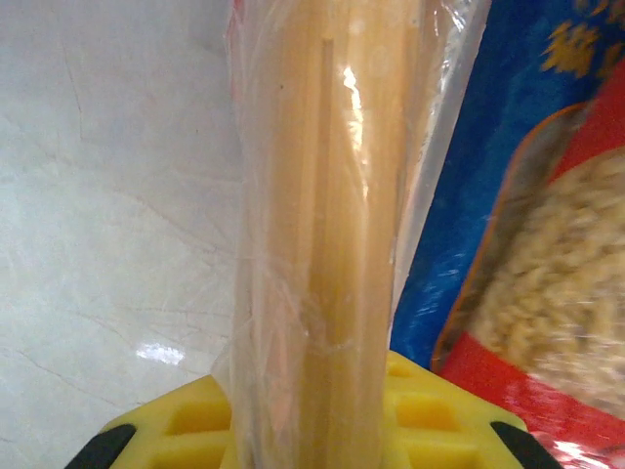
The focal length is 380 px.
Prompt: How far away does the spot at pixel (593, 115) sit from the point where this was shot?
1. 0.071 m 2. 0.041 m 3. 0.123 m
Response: 3

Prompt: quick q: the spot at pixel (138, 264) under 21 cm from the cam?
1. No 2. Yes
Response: 2

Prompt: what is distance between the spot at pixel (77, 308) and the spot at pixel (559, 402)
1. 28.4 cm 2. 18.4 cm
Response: 2

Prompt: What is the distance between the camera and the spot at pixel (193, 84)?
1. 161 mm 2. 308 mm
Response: 1

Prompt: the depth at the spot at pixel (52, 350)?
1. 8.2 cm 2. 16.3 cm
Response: 2

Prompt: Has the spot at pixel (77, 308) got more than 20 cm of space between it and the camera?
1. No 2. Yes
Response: 1

